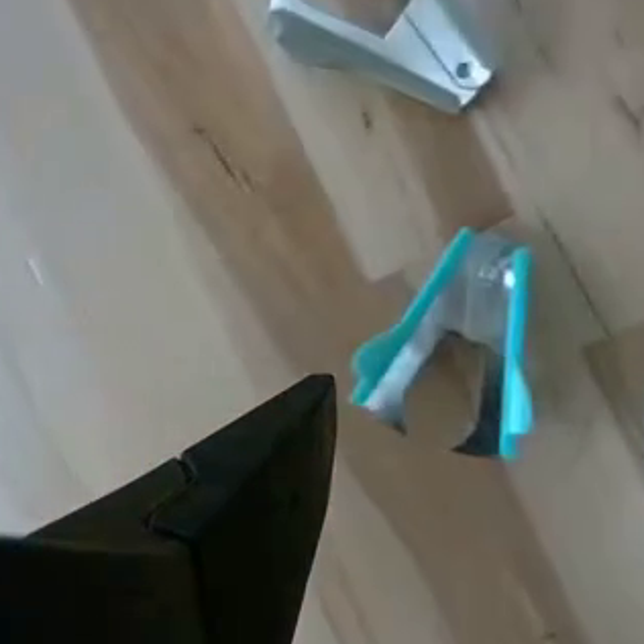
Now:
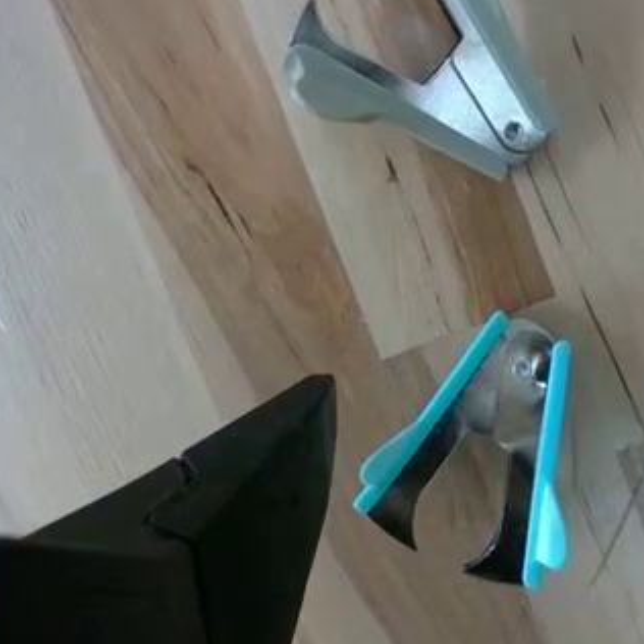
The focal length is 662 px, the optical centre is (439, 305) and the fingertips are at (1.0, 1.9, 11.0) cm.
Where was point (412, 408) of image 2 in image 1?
[395, 319]
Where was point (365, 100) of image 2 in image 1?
[337, 53]
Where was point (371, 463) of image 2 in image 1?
[362, 356]
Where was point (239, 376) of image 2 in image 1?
[250, 314]
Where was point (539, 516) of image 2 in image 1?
[509, 396]
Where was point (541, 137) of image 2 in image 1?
[487, 75]
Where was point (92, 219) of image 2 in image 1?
[117, 188]
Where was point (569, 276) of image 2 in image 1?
[525, 196]
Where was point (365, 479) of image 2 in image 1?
[359, 371]
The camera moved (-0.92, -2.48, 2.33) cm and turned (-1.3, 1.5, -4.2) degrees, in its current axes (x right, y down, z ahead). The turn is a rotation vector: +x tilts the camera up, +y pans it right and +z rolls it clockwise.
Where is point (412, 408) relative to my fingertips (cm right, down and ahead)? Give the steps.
In image 1: (395, 319)
Lens distortion: small
Without the rotation = (395, 319) rotated by (1.3, -1.5, 4.2) degrees = (377, 300)
Disparity in y = 300 - 408 = -108 px
Pixels from centre = 300 - 305 = -5 px
Depth = (focal length · move down - pixels from centre · move ahead) / disparity = (662 · (-2.48) - (-5) · 2.33) / (-108) = (-1641.76 - (-11.65)) / (-108) = -1630.11 / (-108) = 15.1 cm
Right of the camera = (x - centre x) · depth / focal length = (412 - 439) · 15.1 / 662 = -0.6 cm
Down from the camera = (y - centre y) · depth / focal length = (408 - 305) · 15.1 / 662 = 2.3 cm
Offset = (right, down, depth) - fingertips = (-0.6, 2.3, 15.1) - (1.0, 1.9, 11.0) = (-1.6, 0.4, 4.1) cm
Between the fingers? no
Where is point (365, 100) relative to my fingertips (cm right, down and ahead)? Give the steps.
In image 1: (337, 53)
Lens distortion: small
Without the rotation = (337, 53) rotated by (1.3, -1.5, 4.2) degrees = (338, 27)
Disparity in y = 27 - 100 = -73 px
Pixels from centre = 27 - 305 = -278 px
Depth = (focal length · move down - pixels from centre · move ahead) / disparity = (662 · (-2.48) - (-278) · 2.33) / (-73) = (-1641.76 - (-647.74)) / (-73) = -994.02 / (-73) = 13.6 cm
Right of the camera = (x - centre x) · depth / focal length = (365 - 439) · 13.6 / 662 = -1.5 cm
Down from the camera = (y - centre y) · depth / focal length = (100 - 305) · 13.6 / 662 = -4.2 cm
Offset = (right, down, depth) - fingertips = (-1.5, -4.2, 13.6) - (1.0, 1.9, 11.0) = (-2.5, -6.1, 2.6) cm
Between the fingers? no
